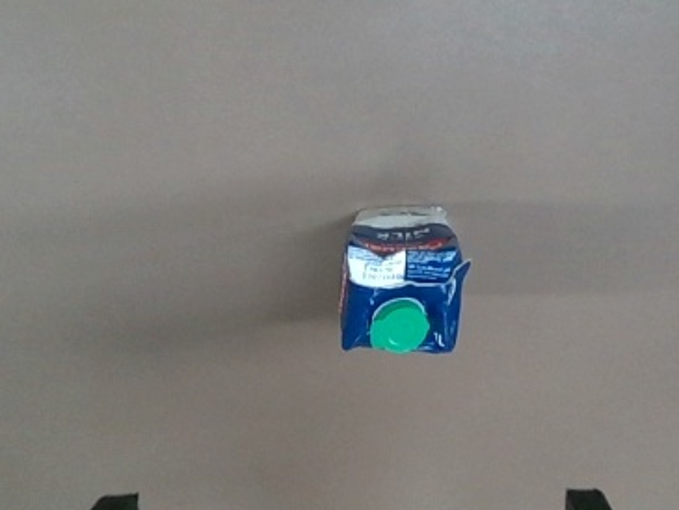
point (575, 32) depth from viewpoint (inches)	22
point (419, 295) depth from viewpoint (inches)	16
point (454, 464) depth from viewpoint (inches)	26
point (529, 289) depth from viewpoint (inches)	24
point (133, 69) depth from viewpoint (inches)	24
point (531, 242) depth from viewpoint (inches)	24
